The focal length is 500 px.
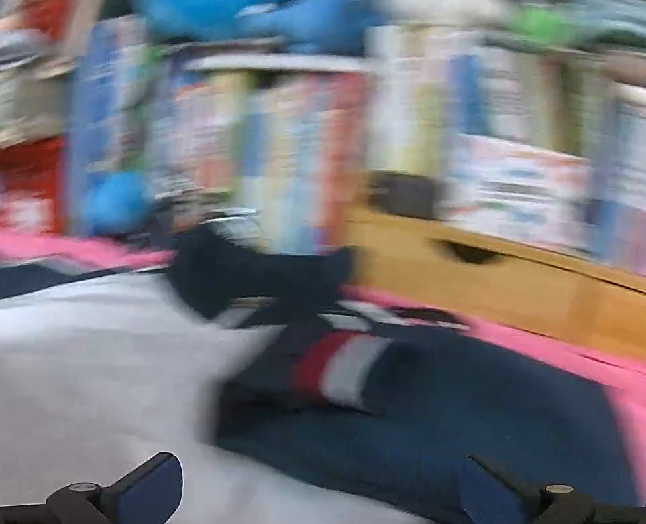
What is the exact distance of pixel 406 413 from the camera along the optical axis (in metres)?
0.251

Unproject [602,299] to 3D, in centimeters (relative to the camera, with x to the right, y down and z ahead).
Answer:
(26.4, 2.6, 42.4)

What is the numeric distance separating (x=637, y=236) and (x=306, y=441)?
39.1cm

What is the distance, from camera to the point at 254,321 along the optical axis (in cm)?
38.8

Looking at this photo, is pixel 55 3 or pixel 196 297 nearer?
pixel 196 297

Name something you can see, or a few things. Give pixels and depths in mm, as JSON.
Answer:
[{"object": "white-and-navy shirt", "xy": [31, 391], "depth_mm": 251}]

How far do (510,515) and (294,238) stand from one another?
480 millimetres

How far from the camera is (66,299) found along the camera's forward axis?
373mm

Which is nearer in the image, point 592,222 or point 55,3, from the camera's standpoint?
point 592,222

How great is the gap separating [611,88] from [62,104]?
0.639 metres

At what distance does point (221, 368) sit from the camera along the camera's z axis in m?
0.315

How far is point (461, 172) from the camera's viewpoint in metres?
0.465

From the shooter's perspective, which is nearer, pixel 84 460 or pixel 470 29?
pixel 84 460

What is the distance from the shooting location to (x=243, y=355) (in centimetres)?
32.6

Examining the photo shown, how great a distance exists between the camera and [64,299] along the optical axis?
0.375 m

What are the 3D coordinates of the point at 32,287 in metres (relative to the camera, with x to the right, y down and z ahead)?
(-0.255, 0.014, 0.391)

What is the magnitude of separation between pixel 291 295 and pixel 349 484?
0.212 metres

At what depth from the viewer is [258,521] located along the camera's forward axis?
18.8cm
